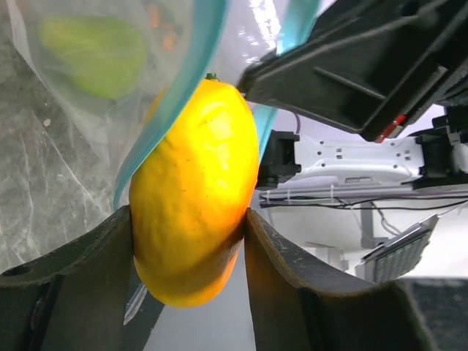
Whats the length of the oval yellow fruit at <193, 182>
9.8 centimeters
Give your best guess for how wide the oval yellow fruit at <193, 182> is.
4.8 centimeters
